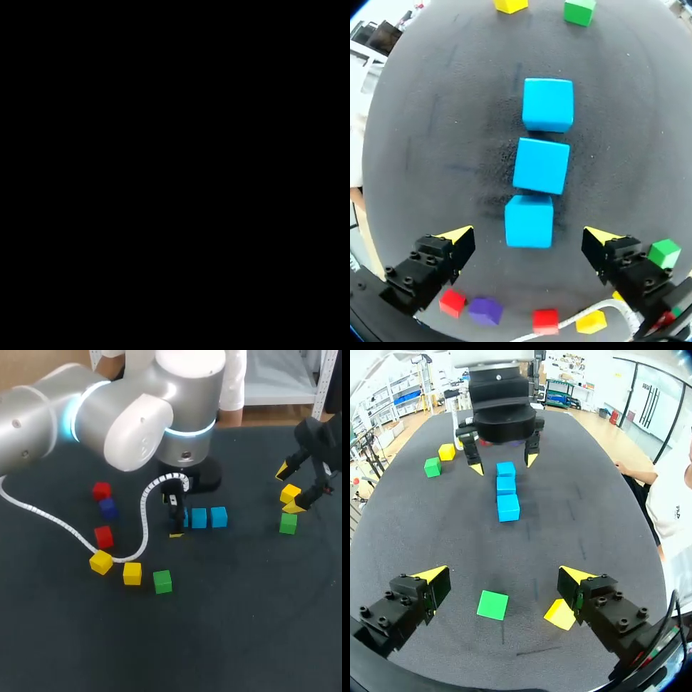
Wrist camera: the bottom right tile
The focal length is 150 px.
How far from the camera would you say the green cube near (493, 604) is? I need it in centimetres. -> 14.3
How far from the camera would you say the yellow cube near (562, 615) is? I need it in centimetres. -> 14.3
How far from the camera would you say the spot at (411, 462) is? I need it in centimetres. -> 30.4
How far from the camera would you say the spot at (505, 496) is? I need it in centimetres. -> 22.5
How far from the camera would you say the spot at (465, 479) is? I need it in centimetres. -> 27.8
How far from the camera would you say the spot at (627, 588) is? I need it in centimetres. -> 18.6
